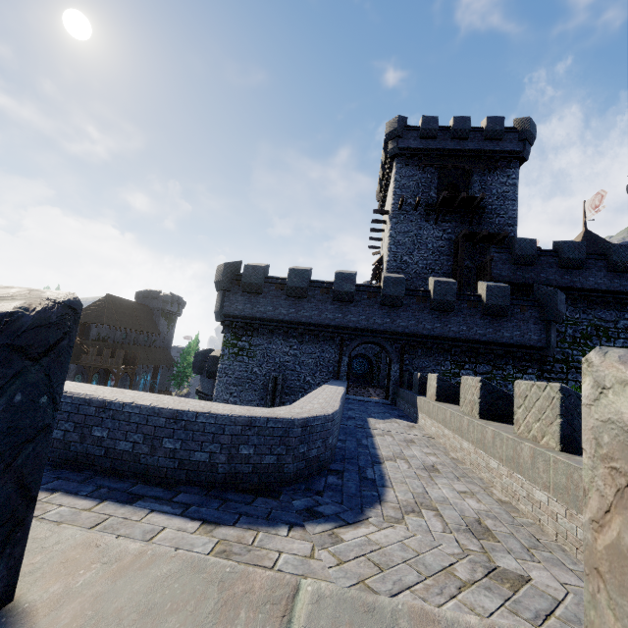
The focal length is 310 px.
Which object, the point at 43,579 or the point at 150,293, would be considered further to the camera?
the point at 150,293

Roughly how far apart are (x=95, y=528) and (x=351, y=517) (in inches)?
113

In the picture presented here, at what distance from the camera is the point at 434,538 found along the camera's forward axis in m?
3.79

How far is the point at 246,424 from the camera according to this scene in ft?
15.2

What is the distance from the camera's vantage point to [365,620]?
3.53 feet

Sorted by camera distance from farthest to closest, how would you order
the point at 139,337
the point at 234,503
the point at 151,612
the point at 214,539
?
1. the point at 139,337
2. the point at 234,503
3. the point at 214,539
4. the point at 151,612

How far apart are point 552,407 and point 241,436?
475 cm

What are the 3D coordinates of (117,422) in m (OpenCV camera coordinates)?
(-2.87, 1.58, 4.59)

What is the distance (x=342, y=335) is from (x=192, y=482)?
16.1 metres

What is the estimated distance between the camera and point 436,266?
81.1ft

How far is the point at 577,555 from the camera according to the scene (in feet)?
12.2

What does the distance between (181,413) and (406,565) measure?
3.35m

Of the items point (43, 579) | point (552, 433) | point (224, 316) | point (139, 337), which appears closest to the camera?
point (43, 579)

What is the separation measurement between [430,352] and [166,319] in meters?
61.9

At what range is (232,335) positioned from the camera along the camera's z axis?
68.8 ft

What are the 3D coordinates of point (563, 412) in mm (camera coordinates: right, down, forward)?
(3703, 1462, 4656)

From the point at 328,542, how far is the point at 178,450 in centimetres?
238

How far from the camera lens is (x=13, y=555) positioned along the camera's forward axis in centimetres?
97

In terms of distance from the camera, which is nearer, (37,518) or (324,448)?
(37,518)

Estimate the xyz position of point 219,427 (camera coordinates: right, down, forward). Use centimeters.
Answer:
(-137, 164, 453)

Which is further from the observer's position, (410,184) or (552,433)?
(410,184)

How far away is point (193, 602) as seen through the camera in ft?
3.49

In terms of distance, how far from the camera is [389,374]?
65.9 feet
